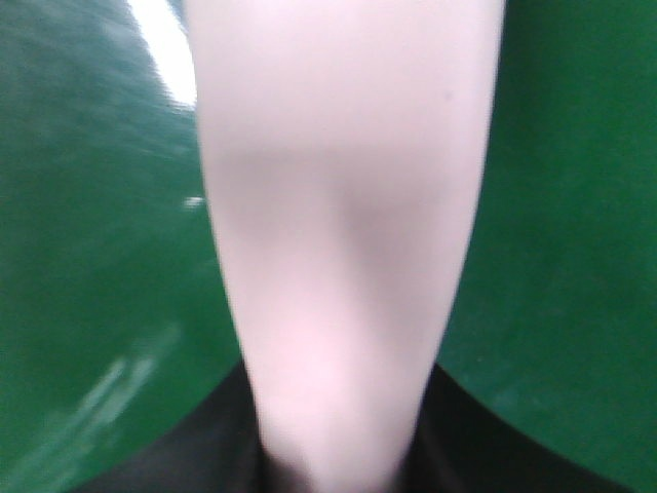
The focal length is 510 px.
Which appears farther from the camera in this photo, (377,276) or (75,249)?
(75,249)

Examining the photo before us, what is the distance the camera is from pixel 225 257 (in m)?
0.085

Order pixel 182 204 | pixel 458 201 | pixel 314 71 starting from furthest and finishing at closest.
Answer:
pixel 182 204, pixel 458 201, pixel 314 71

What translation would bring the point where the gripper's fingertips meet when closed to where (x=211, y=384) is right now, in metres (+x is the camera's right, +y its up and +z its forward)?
(-0.040, -0.023, 0.054)

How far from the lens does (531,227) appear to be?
156mm

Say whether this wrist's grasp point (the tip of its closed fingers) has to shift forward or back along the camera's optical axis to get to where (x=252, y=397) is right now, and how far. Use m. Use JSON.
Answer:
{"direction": "back", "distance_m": 0.035}

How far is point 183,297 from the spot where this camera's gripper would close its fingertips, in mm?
66

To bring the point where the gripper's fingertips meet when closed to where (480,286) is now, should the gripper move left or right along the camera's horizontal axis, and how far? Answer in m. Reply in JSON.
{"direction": "right", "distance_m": 0.048}

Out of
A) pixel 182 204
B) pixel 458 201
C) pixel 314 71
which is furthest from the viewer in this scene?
pixel 182 204

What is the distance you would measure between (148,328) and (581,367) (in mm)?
143

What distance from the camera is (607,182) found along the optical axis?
152 mm

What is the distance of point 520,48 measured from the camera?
14.1cm

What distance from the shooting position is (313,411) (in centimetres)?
7.9

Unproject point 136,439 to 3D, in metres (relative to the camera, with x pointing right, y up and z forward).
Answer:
(-0.068, -0.074, 0.181)

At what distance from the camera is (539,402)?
173mm

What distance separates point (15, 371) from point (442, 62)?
0.573ft

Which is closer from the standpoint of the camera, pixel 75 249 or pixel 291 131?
pixel 291 131

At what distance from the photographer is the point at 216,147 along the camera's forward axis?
79 mm

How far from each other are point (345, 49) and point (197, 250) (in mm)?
107

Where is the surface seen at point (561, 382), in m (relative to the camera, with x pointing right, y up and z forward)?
(0.077, -0.051, 0.171)

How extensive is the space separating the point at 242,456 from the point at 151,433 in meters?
0.132

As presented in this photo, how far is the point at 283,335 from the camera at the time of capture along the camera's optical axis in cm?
8.0

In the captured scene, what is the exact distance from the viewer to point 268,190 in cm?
7.6

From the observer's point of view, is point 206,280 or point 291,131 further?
point 206,280

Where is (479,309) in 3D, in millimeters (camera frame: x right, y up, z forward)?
(48, -26, 163)

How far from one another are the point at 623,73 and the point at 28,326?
0.650 feet

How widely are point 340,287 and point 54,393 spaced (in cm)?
14.5
